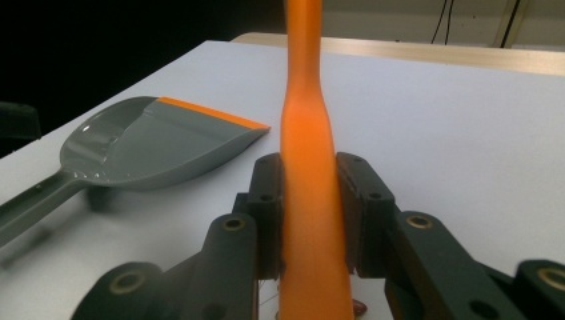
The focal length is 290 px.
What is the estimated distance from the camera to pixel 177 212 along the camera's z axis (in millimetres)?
230

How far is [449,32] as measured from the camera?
1.215 metres

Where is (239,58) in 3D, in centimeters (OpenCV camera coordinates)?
(-6.6, -15.7, 44.7)

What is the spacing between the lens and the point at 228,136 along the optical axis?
28.7cm

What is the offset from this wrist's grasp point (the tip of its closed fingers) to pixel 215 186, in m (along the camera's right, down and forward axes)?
(-0.065, 0.016, 0.132)

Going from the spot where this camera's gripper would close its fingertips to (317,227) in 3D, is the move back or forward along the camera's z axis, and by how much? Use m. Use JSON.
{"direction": "back", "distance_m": 0.029}

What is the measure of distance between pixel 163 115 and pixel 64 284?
0.652 feet

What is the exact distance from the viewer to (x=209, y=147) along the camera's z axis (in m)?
0.282

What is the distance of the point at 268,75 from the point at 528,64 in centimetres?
30.7

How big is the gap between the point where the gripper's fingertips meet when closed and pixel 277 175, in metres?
0.025

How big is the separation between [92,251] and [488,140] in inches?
12.53

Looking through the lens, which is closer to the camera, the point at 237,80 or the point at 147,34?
the point at 237,80

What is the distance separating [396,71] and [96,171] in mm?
331

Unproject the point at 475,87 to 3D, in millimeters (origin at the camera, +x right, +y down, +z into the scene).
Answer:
(192, -72, 286)

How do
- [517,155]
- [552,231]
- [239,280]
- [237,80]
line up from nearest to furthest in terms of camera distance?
1. [239,280]
2. [552,231]
3. [517,155]
4. [237,80]

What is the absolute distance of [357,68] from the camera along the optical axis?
35.5cm

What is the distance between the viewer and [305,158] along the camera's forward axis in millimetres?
91

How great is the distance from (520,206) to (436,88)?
15.2cm

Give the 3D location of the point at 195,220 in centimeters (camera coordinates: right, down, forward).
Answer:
(-6.6, 4.7, 22.0)

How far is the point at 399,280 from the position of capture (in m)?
0.067

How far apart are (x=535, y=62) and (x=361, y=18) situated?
1177mm

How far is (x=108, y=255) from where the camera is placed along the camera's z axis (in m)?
0.210

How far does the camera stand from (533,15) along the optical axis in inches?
41.86

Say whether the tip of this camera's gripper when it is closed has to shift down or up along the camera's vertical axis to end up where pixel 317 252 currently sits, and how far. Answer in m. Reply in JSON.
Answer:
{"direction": "down", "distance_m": 0.019}

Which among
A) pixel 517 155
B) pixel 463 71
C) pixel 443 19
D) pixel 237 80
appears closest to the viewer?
pixel 517 155

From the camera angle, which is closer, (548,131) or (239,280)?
(239,280)
